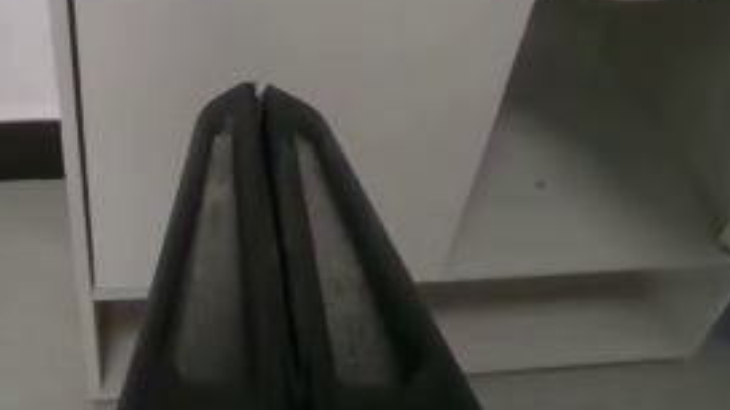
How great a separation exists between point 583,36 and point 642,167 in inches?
6.09

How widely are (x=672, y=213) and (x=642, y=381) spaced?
15.1cm

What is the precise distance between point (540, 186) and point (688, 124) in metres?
0.132

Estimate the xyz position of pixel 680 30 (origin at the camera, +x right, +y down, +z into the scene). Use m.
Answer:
(0.243, -0.139, 0.751)

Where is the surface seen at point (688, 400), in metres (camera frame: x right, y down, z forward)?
(0.250, 0.154, 0.776)

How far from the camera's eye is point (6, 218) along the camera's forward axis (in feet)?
2.453

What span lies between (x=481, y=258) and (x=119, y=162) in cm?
28.8

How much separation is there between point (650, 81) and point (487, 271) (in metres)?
0.262

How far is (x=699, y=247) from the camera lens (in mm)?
696

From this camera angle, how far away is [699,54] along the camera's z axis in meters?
0.732

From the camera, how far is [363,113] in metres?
0.485

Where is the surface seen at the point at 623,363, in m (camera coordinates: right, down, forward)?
(0.205, 0.128, 0.786)

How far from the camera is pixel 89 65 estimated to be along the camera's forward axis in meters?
0.413

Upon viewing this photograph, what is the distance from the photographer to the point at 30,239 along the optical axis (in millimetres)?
738

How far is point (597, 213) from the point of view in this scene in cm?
70.4

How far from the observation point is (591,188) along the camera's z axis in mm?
720

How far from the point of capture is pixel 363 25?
44.2cm

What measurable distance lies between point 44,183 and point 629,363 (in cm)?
52.8
